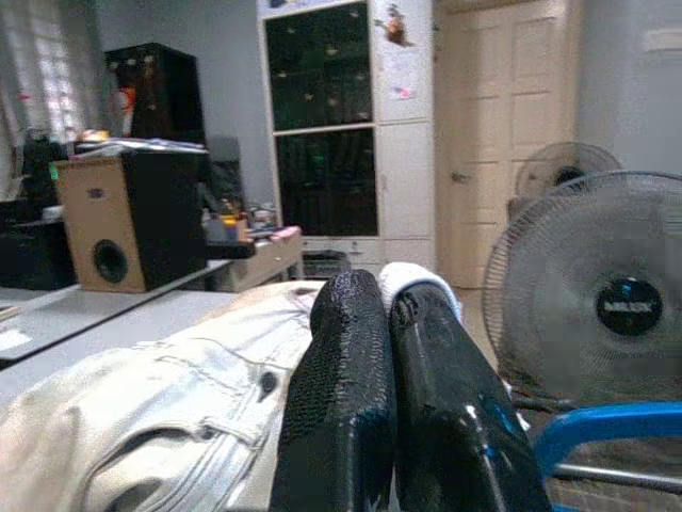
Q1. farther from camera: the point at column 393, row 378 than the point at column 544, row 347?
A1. no

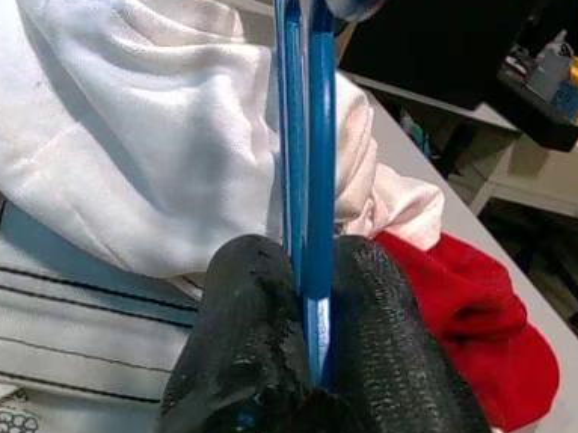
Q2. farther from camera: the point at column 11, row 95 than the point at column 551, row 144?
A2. no

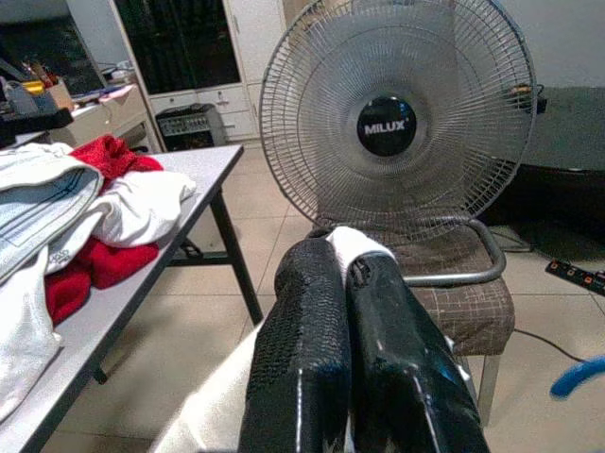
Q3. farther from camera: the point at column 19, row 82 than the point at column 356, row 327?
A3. yes

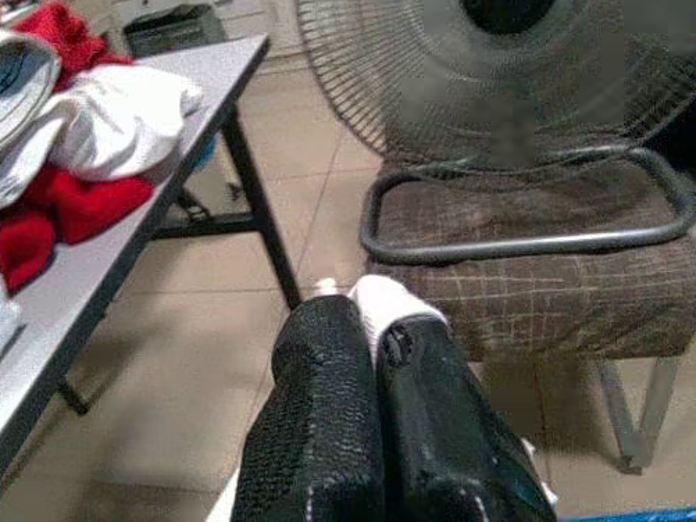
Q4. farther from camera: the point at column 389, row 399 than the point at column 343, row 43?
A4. no

